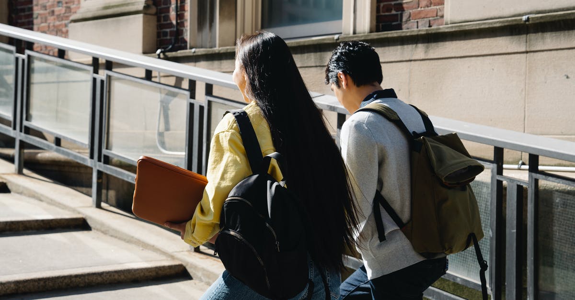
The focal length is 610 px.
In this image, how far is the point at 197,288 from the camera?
4.00m

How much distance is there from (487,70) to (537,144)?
6.97ft

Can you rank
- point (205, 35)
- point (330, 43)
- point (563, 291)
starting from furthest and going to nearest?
point (205, 35), point (330, 43), point (563, 291)

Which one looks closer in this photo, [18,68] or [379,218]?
[379,218]

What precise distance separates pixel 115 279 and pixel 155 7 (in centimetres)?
446

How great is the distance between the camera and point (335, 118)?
18.4ft

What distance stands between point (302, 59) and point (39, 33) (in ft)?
8.14

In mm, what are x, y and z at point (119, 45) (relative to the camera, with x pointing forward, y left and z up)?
(7668, 2102, 1313)

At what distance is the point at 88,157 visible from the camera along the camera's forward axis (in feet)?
17.4

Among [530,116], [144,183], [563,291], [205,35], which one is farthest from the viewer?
[205,35]

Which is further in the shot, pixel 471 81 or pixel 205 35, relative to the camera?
pixel 205 35

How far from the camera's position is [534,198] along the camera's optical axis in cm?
288

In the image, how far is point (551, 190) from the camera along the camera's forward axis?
2848mm

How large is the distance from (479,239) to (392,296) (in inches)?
14.6

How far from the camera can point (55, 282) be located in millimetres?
3672

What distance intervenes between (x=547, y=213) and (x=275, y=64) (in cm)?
169

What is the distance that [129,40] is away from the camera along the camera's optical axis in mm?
7543

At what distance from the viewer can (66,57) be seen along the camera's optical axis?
28.8 ft

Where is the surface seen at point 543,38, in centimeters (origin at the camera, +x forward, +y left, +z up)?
(441, -184, 81)

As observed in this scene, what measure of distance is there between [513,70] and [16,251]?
12.3 feet

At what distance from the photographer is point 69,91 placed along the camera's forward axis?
552cm

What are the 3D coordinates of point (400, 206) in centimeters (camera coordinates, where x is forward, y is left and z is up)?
(218, -40, -20)

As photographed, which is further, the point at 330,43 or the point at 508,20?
the point at 330,43
